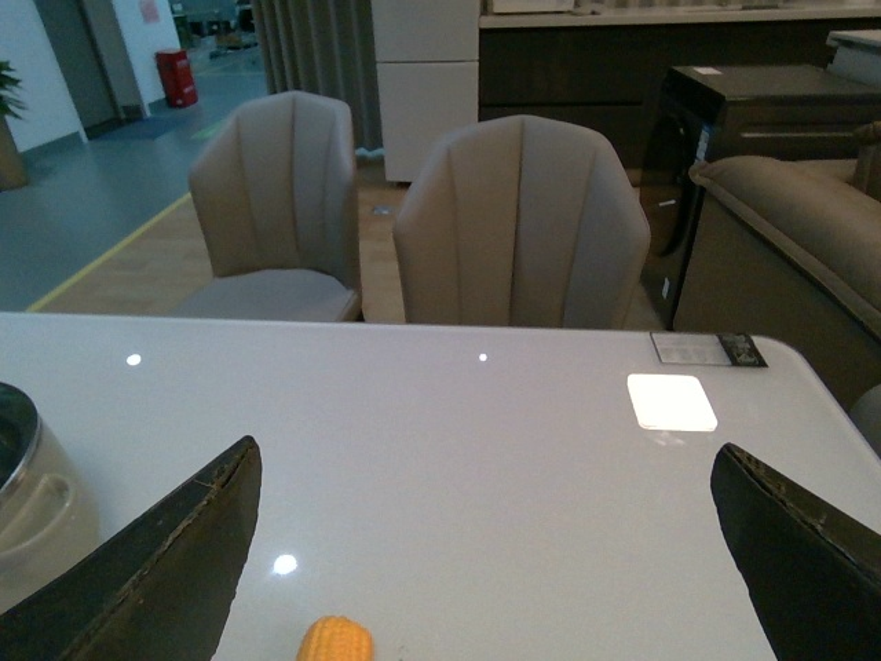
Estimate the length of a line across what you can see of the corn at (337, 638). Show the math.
Real size: about 4.6 cm
Edges: (303, 638), (370, 638)
Size in the image = 370 - 303 = 67 px
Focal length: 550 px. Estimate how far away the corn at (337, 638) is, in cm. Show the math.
Depth = focal length * real size / size in the image = 550 * 4.6 / 67 = 37.8 cm
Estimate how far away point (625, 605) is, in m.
0.449
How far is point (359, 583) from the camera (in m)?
0.465
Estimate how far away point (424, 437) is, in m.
0.622
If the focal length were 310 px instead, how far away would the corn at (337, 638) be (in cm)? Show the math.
Depth = focal length * real size / size in the image = 310 * 4.6 / 67 = 21.3 cm
